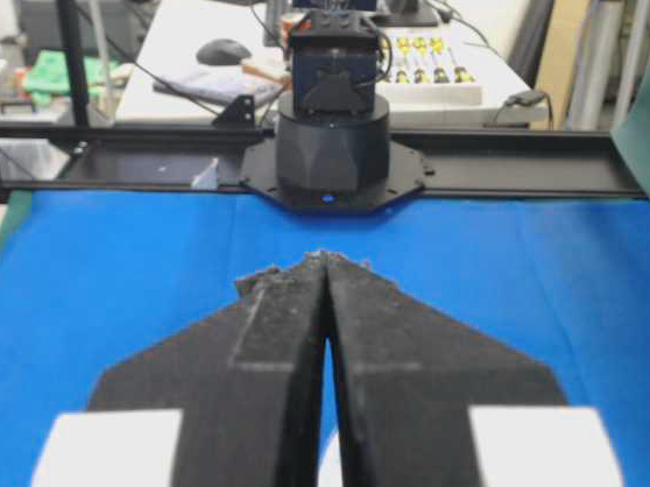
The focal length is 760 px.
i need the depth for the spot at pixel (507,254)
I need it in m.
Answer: That's 0.696 meters.
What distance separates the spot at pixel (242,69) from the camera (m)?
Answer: The camera is 1.202 meters from the spot at pixel (242,69).
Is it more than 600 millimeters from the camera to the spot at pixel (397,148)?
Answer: yes
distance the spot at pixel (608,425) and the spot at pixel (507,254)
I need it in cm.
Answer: It comes to 63.4 centimeters.
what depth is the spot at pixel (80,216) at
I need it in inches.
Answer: 29.6 inches from the camera.
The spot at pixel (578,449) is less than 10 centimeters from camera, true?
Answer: yes
